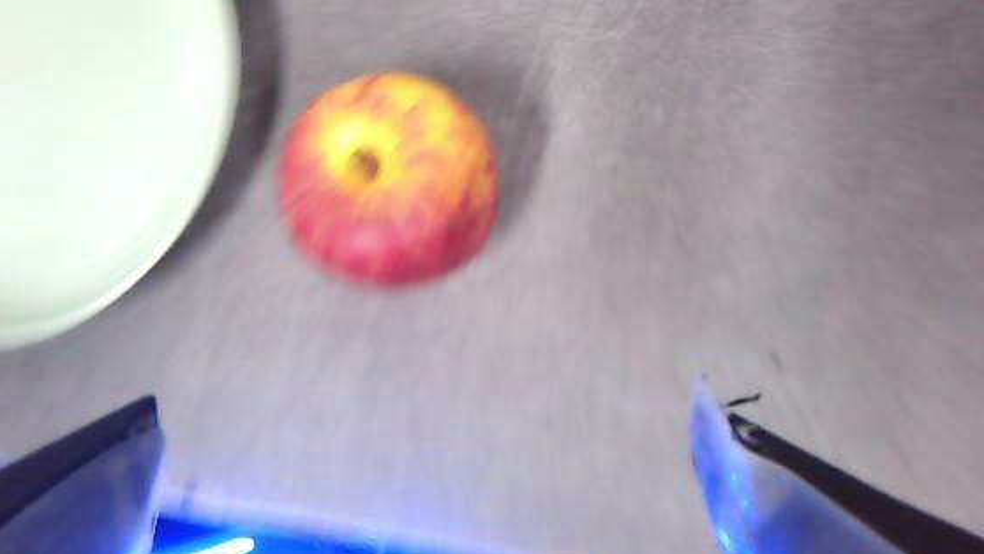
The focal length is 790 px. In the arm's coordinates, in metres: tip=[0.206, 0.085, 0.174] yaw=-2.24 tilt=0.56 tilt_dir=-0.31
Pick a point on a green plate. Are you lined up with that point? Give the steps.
Green plate: at (25, 92)
Going straight down, the gripper lands at: (524, 400)
Offset right in the picture ≈ -0.218 m
Offset up in the picture ≈ 0.131 m
Picture right, in the arm's axes = (cos(yaw), sin(yaw)) = (cos(-2.24), sin(-2.24)) = (-0.620, -0.784)
Picture up, in the arm's axes = (-sin(yaw), cos(yaw)) = (0.784, -0.620)
Move = offset right · picture right + offset up · picture up = -0.218 · (-0.620, -0.784) + 0.131 · (0.784, -0.620) = (0.238, 0.090) m
Target = tip + move = (0.206, 0.085) + (0.238, 0.090) = (0.444, 0.175) m
Length of the move = √(0.238² + 0.090²) = 0.254 m
Lined up (within 0.02 m)? 0.254 ≥ 0.02, so no
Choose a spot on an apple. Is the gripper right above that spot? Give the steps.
Apple: at (388, 175)
Going straight down, the gripper lands at: (524, 400)
Offset right in the picture ≈ -0.037 m
Offset up in the picture ≈ 0.071 m
Picture right, in the arm's axes = (cos(yaw), sin(yaw)) = (cos(-2.24), sin(-2.24)) = (-0.620, -0.784)
Picture up, in the arm's axes = (-sin(yaw), cos(yaw)) = (0.784, -0.620)
Move = offset right · picture right + offset up · picture up = -0.037 · (-0.620, -0.784) + 0.071 · (0.784, -0.620) = (0.079, -0.015) m
Target = tip + move = (0.206, 0.085) + (0.079, -0.015) = (0.285, 0.070) m
Length of the move = √(0.079² + (-0.015)²) = 0.080 m
Lined up (within 0.02 m)? 0.080 ≥ 0.02, so no
